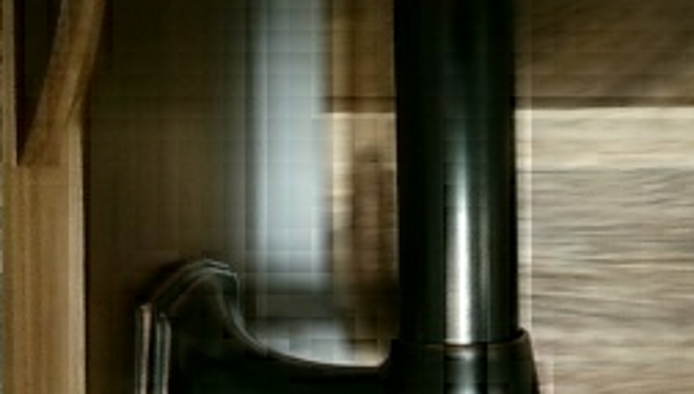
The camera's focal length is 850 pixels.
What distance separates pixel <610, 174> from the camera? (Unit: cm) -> 20.3
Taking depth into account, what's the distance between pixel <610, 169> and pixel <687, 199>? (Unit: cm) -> 2.0
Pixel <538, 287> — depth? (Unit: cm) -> 20.8
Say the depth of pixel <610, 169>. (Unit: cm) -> 20.3
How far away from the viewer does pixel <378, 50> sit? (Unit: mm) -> 209
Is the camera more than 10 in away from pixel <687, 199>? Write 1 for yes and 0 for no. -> 0
